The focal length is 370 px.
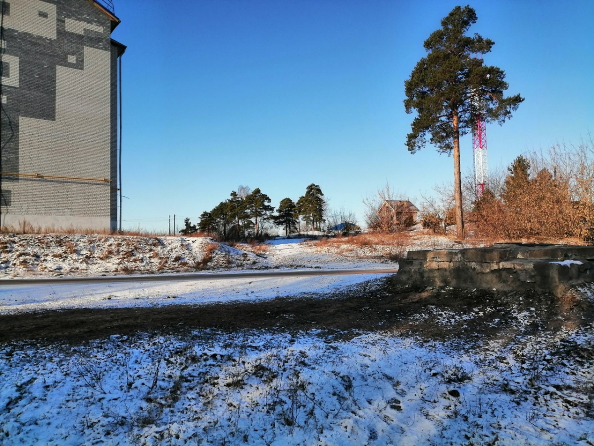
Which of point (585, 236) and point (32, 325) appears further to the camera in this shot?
point (585, 236)

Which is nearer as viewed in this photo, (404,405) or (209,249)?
(404,405)

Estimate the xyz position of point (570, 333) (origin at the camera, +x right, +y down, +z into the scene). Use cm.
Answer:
(420, 170, 571)

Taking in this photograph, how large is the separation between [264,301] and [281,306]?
778mm

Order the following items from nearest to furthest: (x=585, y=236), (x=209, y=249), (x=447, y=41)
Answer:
(x=585, y=236) → (x=209, y=249) → (x=447, y=41)

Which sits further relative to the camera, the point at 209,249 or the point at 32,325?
the point at 209,249

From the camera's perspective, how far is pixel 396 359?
16.7ft

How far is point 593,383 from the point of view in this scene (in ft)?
14.4

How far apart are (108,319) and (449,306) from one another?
6619mm

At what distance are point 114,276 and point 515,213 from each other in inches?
868

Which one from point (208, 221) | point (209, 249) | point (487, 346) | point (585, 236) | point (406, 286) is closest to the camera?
point (487, 346)

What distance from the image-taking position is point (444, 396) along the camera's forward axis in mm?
4297

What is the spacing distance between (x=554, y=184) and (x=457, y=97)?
30.4 ft

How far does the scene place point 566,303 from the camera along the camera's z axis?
261 inches

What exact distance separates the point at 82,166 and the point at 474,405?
27.2m

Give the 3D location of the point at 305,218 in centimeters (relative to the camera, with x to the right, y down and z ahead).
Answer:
(144, -70, 6169)

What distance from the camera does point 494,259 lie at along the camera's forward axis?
8.00 meters

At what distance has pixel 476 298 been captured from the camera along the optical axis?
7.69 m

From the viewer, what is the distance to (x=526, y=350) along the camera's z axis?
5.34 metres

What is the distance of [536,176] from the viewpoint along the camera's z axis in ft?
69.7

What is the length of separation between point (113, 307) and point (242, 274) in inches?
304

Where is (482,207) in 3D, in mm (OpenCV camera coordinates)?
(13129, -1069, 26297)

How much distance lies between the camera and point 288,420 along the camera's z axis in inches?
152
